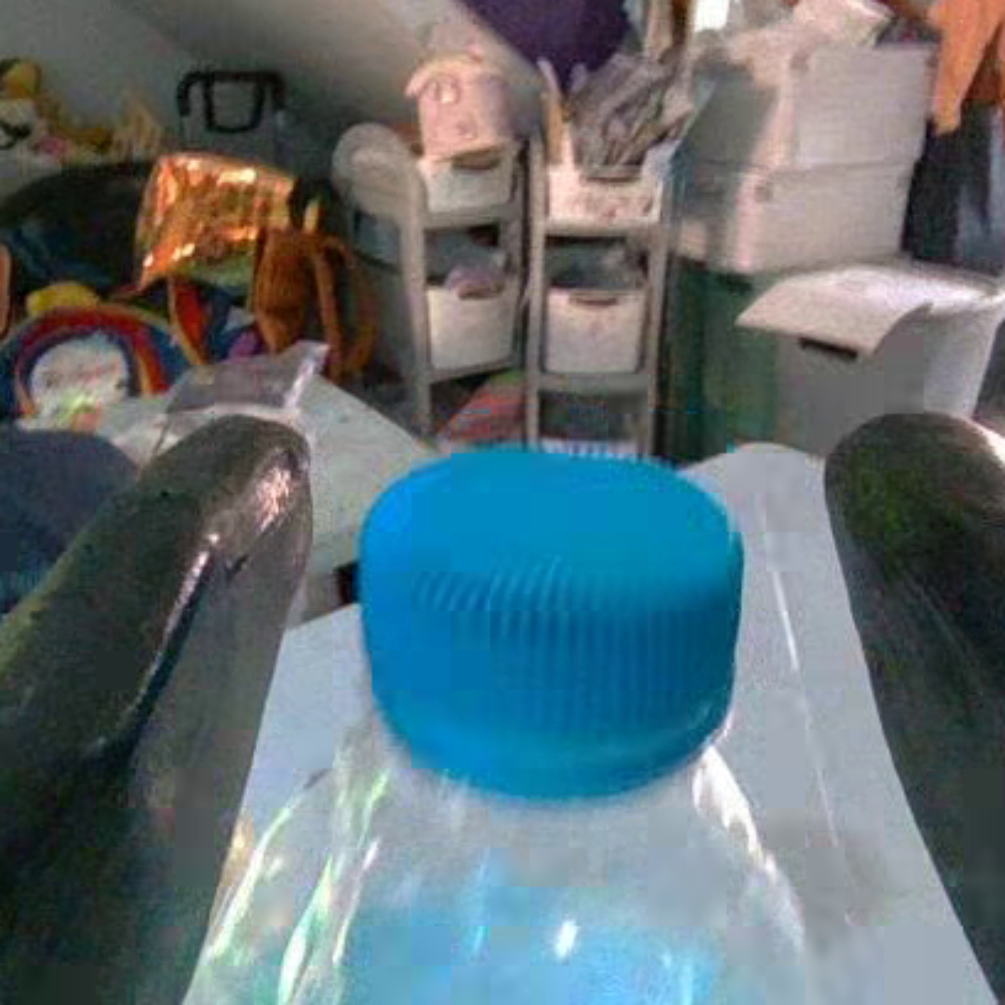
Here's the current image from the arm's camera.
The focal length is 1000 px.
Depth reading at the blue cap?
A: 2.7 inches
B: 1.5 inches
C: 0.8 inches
A
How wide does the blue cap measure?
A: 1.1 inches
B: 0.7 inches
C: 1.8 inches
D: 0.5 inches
A
